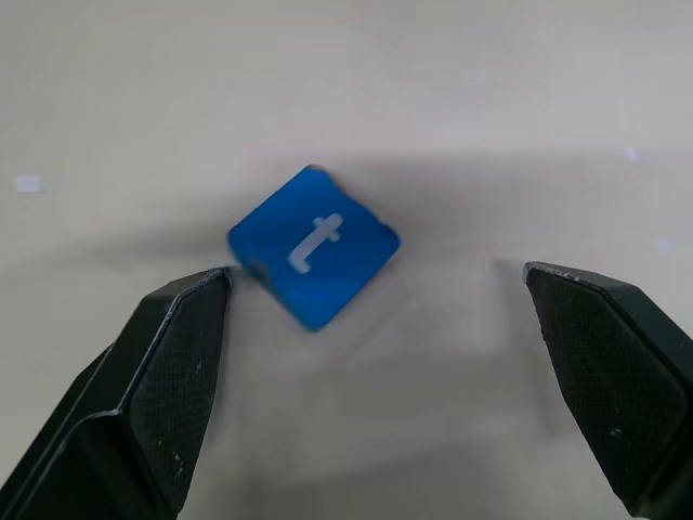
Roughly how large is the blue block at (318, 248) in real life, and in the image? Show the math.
True size ≈ 3.0 cm
Endpoints: (267, 199), (359, 288)
Size in the image = √((359 - 267)² + (288 - 199)²) = 128 px
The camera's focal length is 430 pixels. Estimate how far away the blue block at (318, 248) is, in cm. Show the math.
Depth = focal length × true size / size in the image = 430 × 3.0 / 128 = 10.1 cm
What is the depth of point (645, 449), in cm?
6.2
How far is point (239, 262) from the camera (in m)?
0.101
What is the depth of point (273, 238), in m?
0.099
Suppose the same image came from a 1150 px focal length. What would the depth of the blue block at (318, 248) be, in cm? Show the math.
Depth = focal length × true size / size in the image = 1150 × 3.0 / 128 = 27.0 cm
